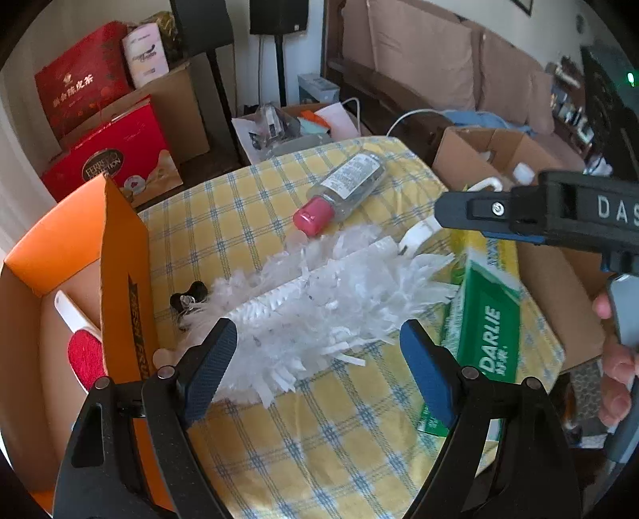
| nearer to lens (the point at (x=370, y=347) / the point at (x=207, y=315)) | The point at (x=207, y=315). |
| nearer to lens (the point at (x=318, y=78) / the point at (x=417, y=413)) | The point at (x=417, y=413). |
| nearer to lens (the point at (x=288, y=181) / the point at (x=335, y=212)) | The point at (x=335, y=212). |
